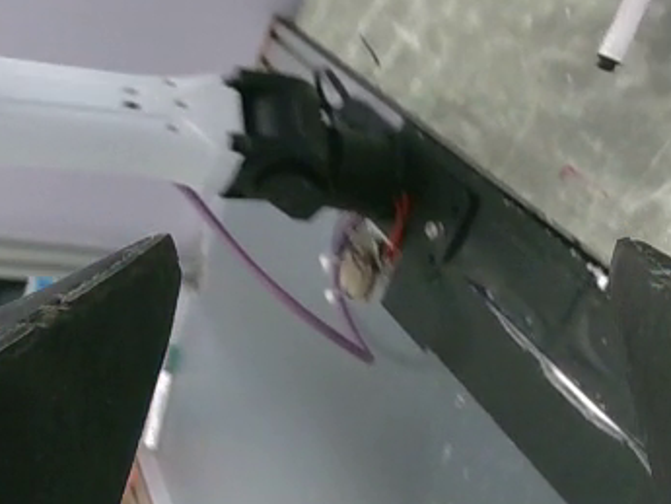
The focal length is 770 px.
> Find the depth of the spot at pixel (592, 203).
43.4 centimeters
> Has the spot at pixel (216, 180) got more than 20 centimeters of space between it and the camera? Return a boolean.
True
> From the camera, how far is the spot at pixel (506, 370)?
47.3 centimeters
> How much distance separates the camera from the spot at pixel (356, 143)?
54.9 centimeters
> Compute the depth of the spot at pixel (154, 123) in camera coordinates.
45.6 centimeters
